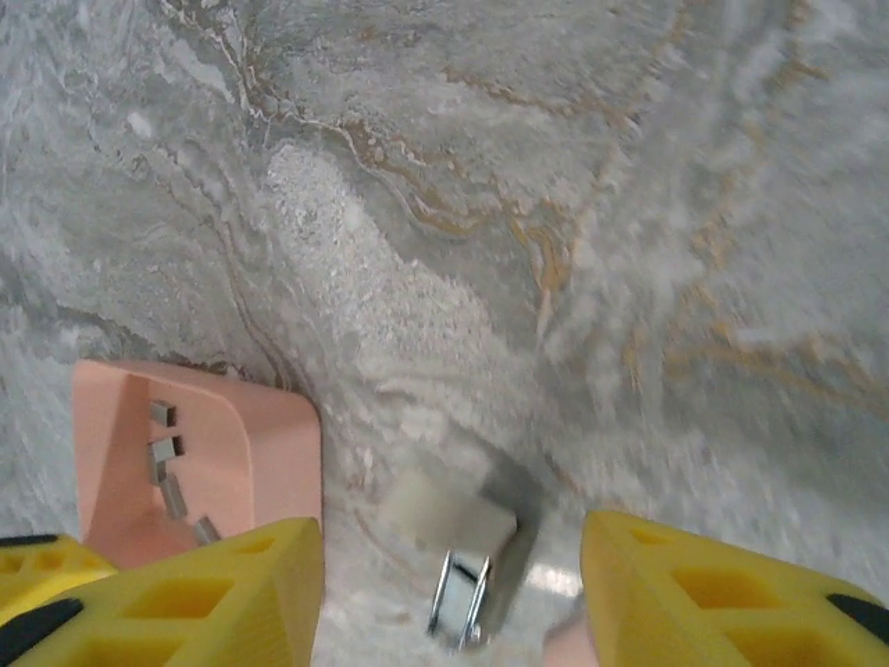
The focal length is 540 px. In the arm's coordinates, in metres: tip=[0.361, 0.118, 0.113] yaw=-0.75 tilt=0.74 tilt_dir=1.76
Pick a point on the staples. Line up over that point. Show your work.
Staples: at (168, 449)
Spot straight below the gripper: (631, 435)
Error right in the image ~ -0.281 m
Error up in the image ~ -0.039 m
Image right, in the arm's axes = (cos(yaw), sin(yaw)) = (cos(-0.75), sin(-0.75)) = (0.732, -0.682)
Image up, in the arm's axes = (-sin(yaw), cos(yaw)) = (0.682, 0.732)
Move = error right * image right + error up * image up = -0.281 * (0.732, -0.682) + (-0.039) * (0.682, 0.732) = (-0.232, 0.163) m
New position = tip + move = (0.361, 0.118) + (-0.232, 0.163) = (0.129, 0.281) m
Length of the move = sqrt((-0.232)**2 + 0.163**2) = 0.284 m
Lined up to begin with (within 0.02 m)? 0.284 >= 0.02, so no
